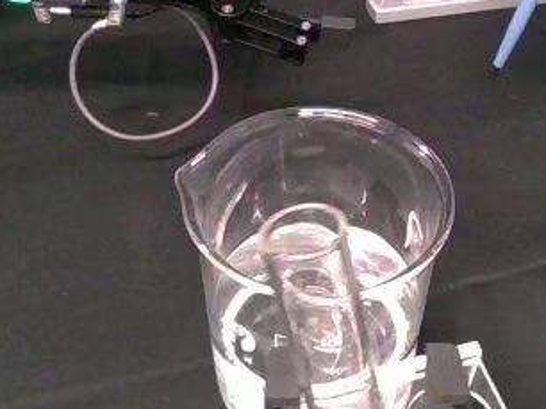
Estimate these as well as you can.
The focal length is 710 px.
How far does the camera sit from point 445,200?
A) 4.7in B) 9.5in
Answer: B
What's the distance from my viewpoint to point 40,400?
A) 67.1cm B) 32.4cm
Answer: B
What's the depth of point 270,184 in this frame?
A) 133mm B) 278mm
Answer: B
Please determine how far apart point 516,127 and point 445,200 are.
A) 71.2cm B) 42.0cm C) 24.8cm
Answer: C
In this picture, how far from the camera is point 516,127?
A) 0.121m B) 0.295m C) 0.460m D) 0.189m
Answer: C
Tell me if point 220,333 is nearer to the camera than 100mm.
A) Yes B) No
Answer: B
